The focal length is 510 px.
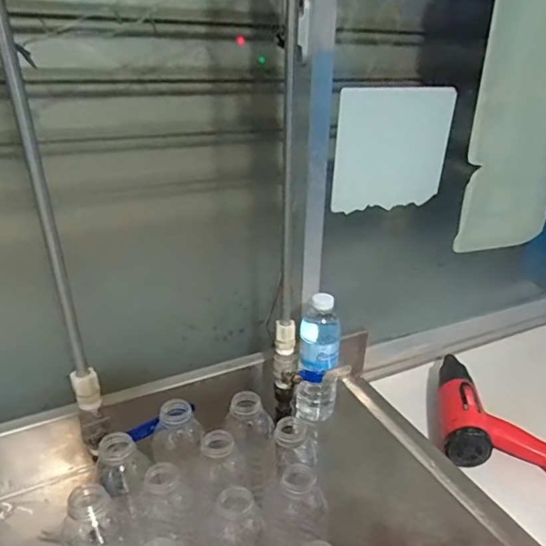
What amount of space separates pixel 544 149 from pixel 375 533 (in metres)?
0.706

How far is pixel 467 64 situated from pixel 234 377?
2.427 feet

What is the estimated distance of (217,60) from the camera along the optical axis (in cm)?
88.3

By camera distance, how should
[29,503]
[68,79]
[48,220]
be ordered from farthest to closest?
[68,79] > [29,503] > [48,220]

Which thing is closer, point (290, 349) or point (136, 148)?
point (290, 349)

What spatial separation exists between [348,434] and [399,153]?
0.436 meters

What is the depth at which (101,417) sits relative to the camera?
0.579 m

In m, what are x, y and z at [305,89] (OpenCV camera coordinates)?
(0.044, -0.223, 0.686)

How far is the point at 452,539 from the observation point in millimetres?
579

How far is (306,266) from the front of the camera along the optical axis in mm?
789

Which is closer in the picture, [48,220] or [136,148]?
[48,220]

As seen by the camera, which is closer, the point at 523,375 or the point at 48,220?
the point at 48,220

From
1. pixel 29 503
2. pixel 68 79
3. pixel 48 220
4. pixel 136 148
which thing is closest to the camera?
pixel 48 220

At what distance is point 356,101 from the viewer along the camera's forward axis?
0.726 metres

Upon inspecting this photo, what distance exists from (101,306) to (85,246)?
0.584 ft

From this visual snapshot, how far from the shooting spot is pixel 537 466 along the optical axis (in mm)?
737

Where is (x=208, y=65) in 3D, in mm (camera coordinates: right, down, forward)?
(-96, -317, 884)

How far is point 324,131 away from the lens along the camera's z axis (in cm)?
70.7

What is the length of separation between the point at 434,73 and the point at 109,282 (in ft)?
2.416

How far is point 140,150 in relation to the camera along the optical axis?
2.929ft

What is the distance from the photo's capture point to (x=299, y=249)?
77.6 centimetres

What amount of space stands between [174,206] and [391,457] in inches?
22.45

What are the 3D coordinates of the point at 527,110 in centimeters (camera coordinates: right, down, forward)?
(40.1, -25.0, 82.2)
